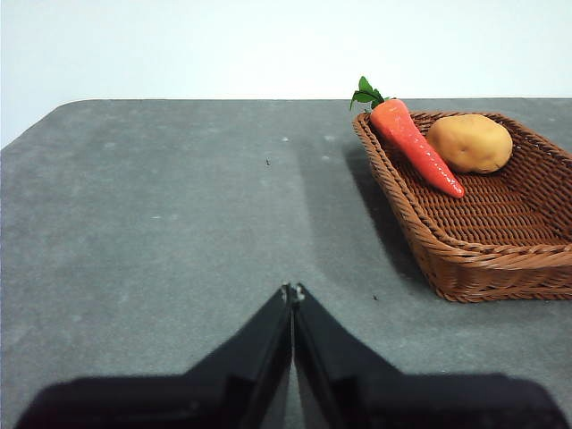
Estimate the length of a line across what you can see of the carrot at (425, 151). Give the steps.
Actual size ≈ 16.6 cm
Opposite edges: (359, 87), (463, 188)
Apparent size = sqrt((463 - 359)^2 + (188 - 87)^2) = 145 px
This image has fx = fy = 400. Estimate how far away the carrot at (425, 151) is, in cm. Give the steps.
Depth = focal length * actual size / apparent size = 400 * 16.6 / 145 = 45.8 cm
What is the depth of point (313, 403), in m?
0.092
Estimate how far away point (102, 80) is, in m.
0.693
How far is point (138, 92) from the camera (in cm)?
70.8
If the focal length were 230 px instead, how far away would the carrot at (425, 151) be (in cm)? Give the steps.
Depth = focal length * actual size / apparent size = 230 * 16.6 / 145 = 26.3 cm
